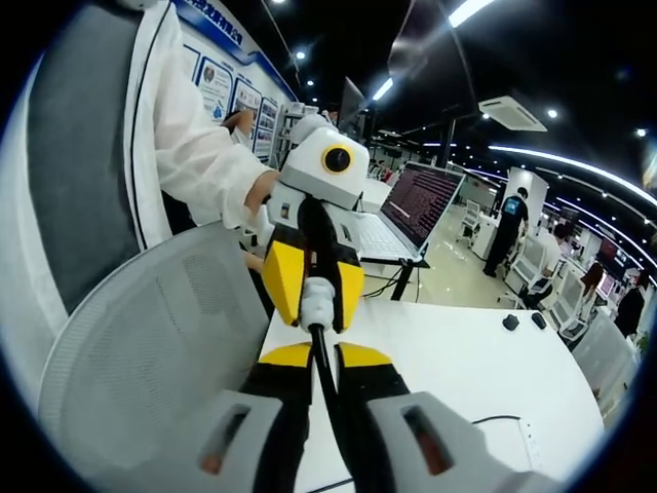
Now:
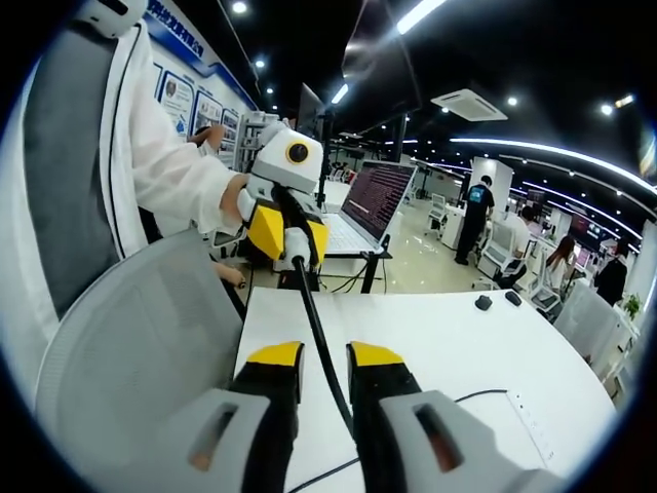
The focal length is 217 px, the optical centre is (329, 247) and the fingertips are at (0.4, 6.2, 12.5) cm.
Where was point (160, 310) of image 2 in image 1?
[180, 303]
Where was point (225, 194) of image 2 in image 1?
[250, 193]
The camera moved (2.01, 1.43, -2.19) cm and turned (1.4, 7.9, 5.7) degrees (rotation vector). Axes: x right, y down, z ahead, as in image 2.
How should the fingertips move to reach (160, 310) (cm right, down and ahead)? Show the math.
Same point in image 1: (180, 303)
Lens distortion: too large to triangulate
Depth ≈ 23.0 cm
Right of the camera ≈ -24.0 cm
Down from the camera ≈ 9.0 cm
From the fingertips = (right, down, depth) - fingertips = (-24.0, 9.0, 23.0) - (0.4, 6.2, 12.5) = (-24.4, 2.8, 10.5) cm
Between the fingers? no
